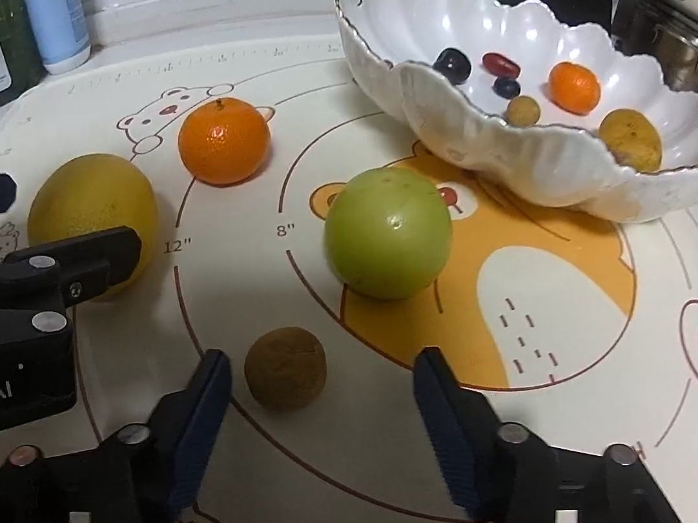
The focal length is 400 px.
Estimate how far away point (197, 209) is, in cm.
18.7
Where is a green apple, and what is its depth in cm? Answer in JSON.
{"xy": [387, 231], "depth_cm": 13.2}
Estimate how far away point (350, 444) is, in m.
0.117
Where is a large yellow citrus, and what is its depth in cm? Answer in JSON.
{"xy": [93, 220], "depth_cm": 11.9}
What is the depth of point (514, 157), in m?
0.143
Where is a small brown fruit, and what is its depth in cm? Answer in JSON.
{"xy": [286, 367], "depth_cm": 11.4}
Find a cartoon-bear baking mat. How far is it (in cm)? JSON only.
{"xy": [574, 388], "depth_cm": 12.6}
